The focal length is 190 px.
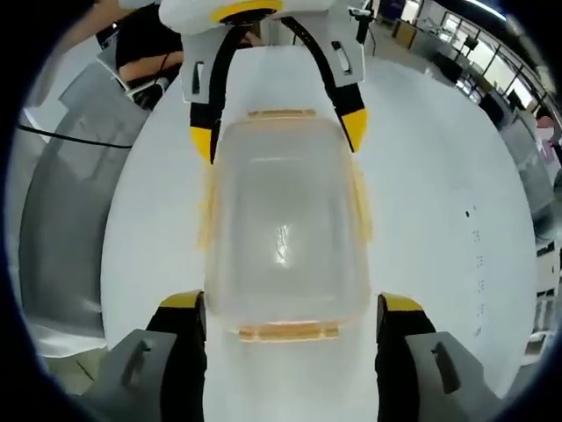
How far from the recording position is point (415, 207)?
8.02 inches

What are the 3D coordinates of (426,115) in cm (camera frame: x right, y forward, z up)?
(29.8, 27.6, 21.2)

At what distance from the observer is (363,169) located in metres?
0.22

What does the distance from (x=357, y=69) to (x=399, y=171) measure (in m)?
0.17

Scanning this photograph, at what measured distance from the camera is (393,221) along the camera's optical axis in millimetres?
197

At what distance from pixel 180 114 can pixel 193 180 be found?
0.538ft

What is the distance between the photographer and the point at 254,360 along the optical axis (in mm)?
147

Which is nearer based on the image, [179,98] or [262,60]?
[179,98]

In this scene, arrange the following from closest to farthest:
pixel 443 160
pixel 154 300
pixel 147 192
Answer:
pixel 154 300 → pixel 147 192 → pixel 443 160

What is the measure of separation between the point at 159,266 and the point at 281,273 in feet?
0.49

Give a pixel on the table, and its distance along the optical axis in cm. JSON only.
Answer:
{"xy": [421, 229], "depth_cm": 19.4}

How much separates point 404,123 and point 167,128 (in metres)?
0.42

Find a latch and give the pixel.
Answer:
(289,331)

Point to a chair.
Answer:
(65, 202)

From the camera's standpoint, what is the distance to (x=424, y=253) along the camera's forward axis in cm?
18.4

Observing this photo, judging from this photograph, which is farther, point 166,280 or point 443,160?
point 443,160

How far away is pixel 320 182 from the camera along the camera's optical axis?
18.8cm

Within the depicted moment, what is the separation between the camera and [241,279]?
0.16m

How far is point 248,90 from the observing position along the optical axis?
0.28m

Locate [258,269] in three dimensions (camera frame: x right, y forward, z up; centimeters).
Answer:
(-2.7, 16.3, -5.1)
